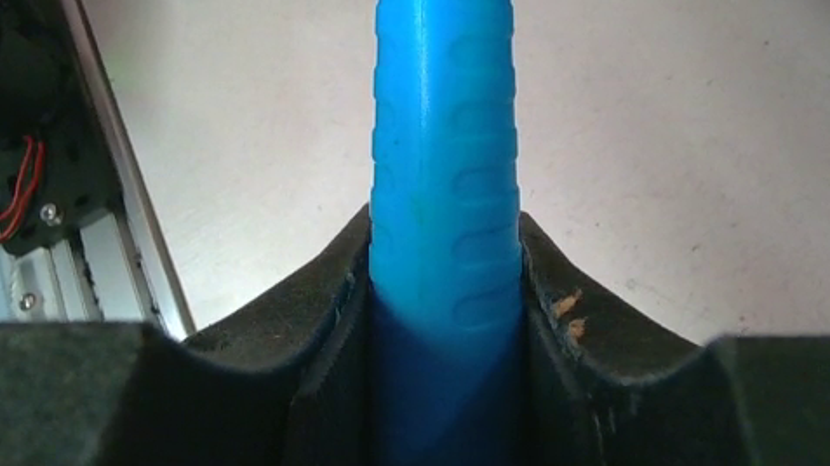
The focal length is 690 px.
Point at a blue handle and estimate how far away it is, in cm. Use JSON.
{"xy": [446, 249], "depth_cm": 9.2}
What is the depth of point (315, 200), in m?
0.38
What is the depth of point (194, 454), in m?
0.04
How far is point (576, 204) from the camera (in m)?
0.35
